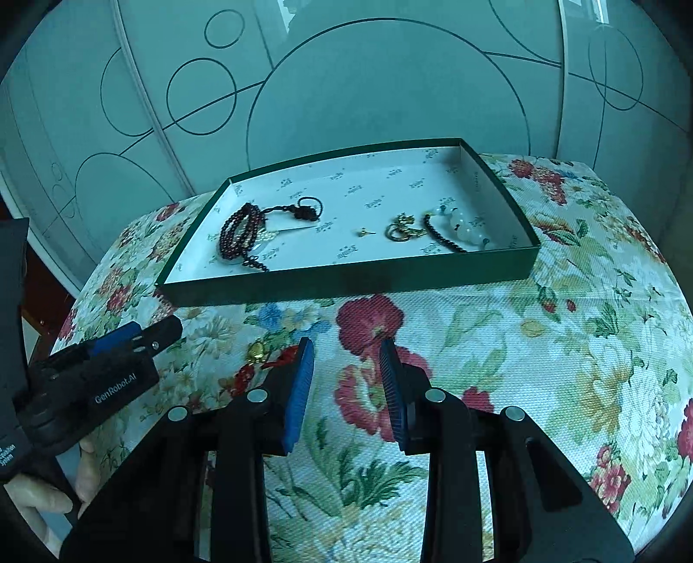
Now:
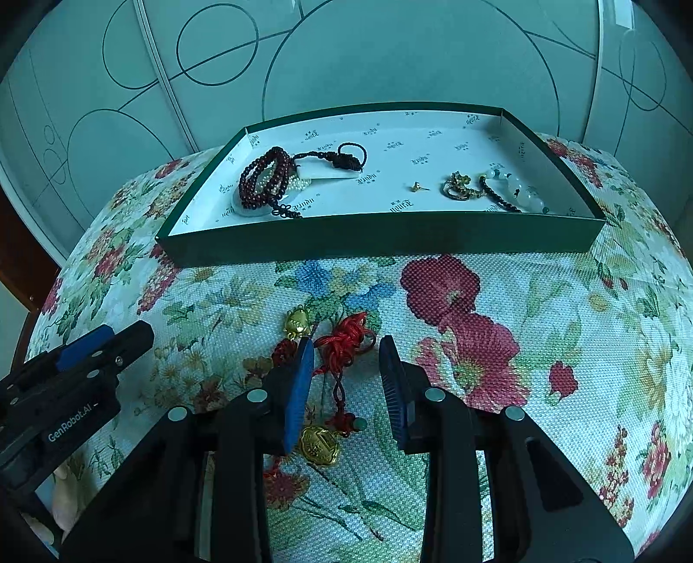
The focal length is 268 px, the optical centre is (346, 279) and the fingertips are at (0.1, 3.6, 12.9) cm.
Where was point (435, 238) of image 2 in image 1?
[369, 281]
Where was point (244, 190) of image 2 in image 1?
[224, 242]
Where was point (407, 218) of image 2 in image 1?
[343, 269]
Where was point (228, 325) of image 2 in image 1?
[210, 353]
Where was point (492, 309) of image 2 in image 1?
[411, 341]
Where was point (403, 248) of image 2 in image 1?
[343, 290]
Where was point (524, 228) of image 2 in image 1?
[451, 265]
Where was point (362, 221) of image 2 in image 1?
[310, 272]
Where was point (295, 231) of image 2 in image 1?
[260, 280]
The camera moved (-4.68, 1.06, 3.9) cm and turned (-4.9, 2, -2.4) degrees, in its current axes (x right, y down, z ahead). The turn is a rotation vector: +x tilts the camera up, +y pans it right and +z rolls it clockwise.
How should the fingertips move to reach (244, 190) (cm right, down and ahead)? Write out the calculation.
In image 1: (224, 242)
Lens distortion: too large to triangulate
Estimated depth: about 20.5 cm
Right of the camera: about -8.6 cm
Down from the camera: about -7.5 cm
Offset = (right, down, depth) - fingertips = (-8.6, -7.5, 20.5) - (0.1, 3.6, 12.9) = (-8.7, -11.1, 7.6) cm
If I closed now, would that point be between the fingertips? no
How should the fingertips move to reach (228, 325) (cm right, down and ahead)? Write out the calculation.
In image 1: (210, 353)
Lens distortion: too large to triangulate
Estimated depth: about 15.2 cm
Right of the camera: about -7.3 cm
Down from the camera: about 2.8 cm
Offset = (right, down, depth) - fingertips = (-7.3, 2.8, 15.2) - (0.1, 3.6, 12.9) = (-7.4, -0.8, 2.3) cm
If I closed now, would that point be between the fingertips? no
